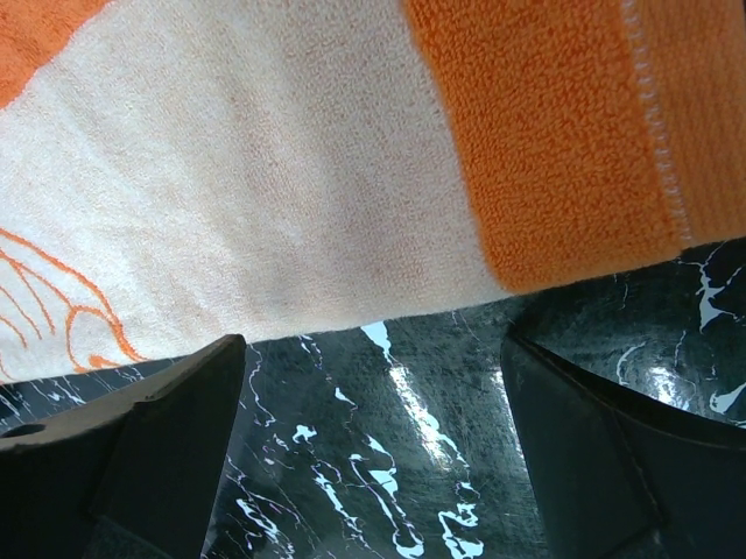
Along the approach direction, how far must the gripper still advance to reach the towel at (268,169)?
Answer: 3.2 centimetres.
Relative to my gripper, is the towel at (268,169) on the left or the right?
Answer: Left.
